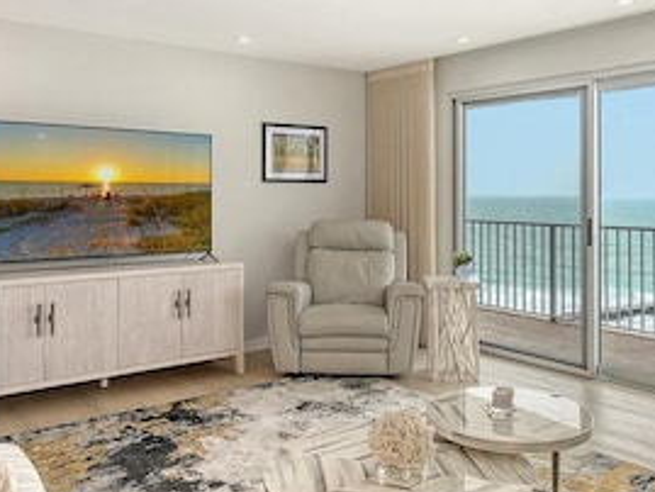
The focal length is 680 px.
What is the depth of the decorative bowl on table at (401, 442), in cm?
197.1
